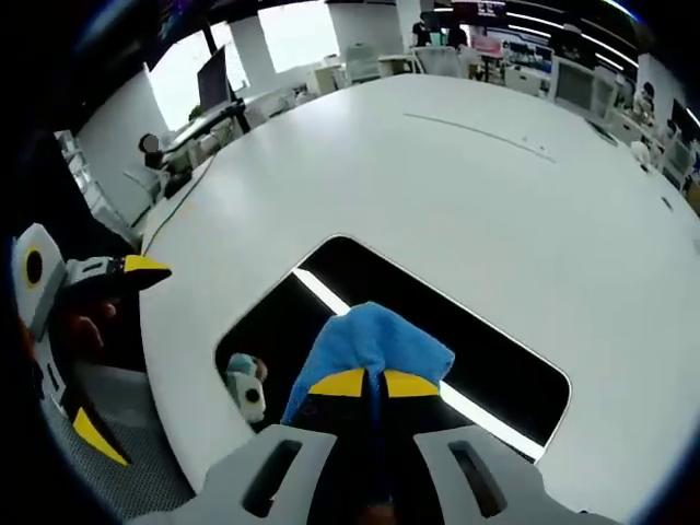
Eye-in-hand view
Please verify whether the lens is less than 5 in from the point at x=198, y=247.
No.
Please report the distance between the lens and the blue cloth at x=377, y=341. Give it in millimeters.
124 mm.
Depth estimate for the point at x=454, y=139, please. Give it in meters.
0.292 m.
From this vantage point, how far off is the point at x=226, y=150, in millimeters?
505 mm.
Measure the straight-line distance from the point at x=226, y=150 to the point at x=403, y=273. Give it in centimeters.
63.2 cm.
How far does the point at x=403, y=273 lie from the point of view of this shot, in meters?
0.168 m.
